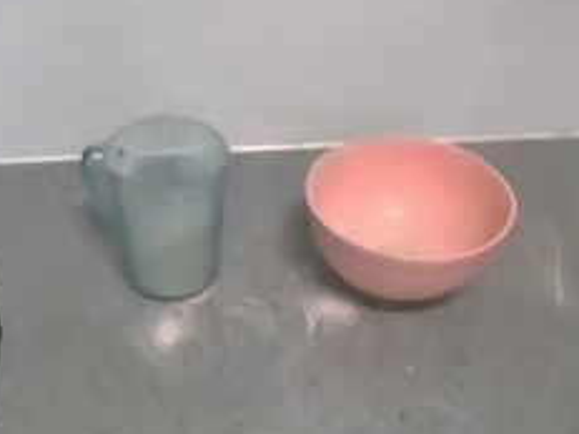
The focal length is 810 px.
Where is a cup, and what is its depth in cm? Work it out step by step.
Location: (156, 169)
Endpoints: (144, 293), (157, 115)
Apparent size = √((157 − 144)² + (293 − 115)²) = 178 px
Real size ≈ 12.5 cm
Depth = focal length × real size / apparent size = 810 × 12.5 / 178 = 56.9 cm
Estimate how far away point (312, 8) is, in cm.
65.0
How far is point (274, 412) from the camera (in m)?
0.522
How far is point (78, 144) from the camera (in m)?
0.718
